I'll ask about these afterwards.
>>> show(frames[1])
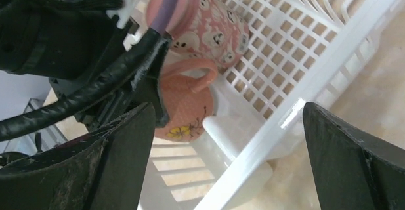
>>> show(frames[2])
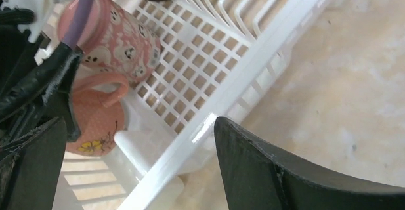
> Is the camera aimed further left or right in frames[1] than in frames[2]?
Left.
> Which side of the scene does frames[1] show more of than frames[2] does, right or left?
Left.
